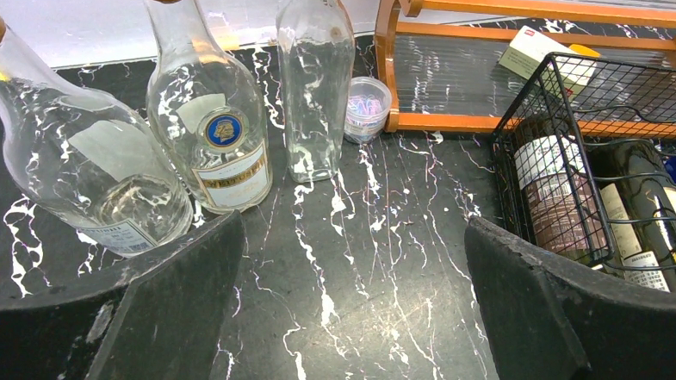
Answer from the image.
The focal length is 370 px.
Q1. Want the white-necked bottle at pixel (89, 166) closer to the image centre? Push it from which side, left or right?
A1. Left.

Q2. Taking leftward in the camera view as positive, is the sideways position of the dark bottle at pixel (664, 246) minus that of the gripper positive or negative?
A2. Negative.

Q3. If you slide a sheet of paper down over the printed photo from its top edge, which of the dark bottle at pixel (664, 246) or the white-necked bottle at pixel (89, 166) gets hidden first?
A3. The white-necked bottle.

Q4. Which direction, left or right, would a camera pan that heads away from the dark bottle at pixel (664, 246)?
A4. Left.

